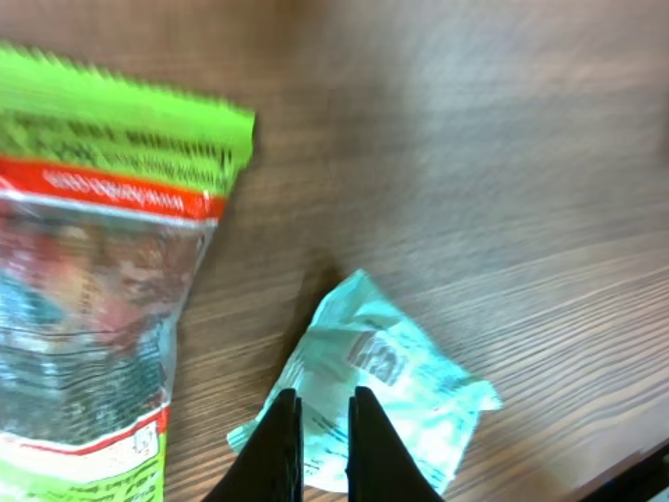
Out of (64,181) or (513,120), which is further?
(513,120)

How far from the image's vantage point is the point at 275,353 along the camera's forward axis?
0.18 metres

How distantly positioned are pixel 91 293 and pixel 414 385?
4.89 inches

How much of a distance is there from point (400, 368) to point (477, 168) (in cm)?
8.9

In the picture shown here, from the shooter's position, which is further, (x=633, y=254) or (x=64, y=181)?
(x=633, y=254)

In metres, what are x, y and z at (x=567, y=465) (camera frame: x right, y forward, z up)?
(0.182, 0.351, -0.167)

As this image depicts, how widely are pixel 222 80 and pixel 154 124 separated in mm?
26

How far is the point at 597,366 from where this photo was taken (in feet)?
1.02

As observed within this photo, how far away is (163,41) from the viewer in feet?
0.40

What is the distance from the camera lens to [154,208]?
11.7cm

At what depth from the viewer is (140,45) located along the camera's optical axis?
0.12m

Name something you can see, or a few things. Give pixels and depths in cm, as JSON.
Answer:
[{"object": "packet", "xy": [397, 371], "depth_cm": 17.7}]

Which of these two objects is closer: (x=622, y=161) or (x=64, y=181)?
(x=64, y=181)

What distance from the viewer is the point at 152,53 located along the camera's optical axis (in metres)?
0.12

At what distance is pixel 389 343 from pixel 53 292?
114 millimetres

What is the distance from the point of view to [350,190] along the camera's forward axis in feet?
0.55

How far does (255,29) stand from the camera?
0.430ft

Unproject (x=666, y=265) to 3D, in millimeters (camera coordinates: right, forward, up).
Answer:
(222, 302, -10)
